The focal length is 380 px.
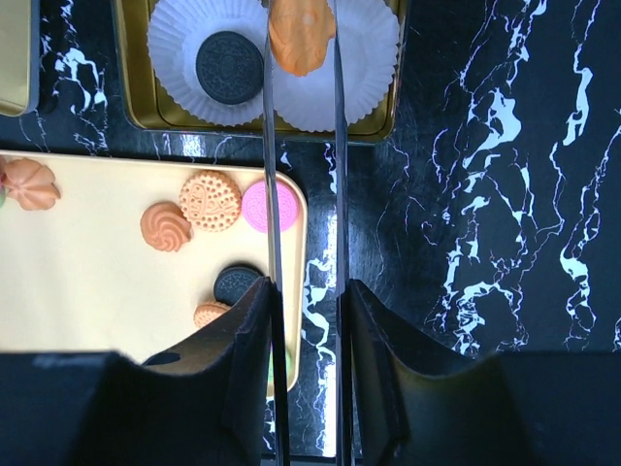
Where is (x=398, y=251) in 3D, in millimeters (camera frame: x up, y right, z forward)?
(-12, 70, 317)

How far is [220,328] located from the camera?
94mm

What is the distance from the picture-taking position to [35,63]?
10.70 inches

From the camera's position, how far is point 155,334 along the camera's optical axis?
0.355 metres

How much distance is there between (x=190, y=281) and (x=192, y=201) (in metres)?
0.077

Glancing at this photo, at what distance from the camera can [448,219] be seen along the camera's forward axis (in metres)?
0.305

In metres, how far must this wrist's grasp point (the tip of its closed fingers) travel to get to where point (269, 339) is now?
0.031

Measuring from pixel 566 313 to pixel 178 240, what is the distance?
33.8 cm

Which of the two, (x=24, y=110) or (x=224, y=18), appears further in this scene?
(x=24, y=110)

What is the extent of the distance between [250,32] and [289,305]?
0.703 ft

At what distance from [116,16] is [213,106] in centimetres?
7.3

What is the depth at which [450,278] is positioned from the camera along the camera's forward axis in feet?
1.060

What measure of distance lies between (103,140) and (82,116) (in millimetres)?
22

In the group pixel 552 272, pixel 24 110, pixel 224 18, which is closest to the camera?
pixel 224 18

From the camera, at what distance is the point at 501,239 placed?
0.308 metres

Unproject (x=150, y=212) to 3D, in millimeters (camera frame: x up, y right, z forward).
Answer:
(20, -130, 302)

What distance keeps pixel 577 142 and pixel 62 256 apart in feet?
1.407

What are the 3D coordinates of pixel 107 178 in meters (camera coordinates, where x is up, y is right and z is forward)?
(0.047, -0.166, 0.302)

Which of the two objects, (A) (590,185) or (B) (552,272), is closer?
(A) (590,185)

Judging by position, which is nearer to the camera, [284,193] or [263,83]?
[263,83]

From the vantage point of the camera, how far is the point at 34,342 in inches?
14.39

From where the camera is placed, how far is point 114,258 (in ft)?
1.078

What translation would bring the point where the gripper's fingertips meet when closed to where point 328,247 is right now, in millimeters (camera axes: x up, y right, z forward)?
(11, 14, 169)

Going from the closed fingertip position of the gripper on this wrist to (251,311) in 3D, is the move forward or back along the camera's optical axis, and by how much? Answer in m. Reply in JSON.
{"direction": "back", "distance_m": 0.042}

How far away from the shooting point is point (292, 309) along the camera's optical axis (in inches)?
13.28

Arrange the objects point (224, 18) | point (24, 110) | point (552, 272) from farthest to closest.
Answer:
point (552, 272) > point (24, 110) > point (224, 18)

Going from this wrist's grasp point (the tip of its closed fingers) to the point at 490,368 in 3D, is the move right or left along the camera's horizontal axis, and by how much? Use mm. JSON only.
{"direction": "right", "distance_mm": 18}
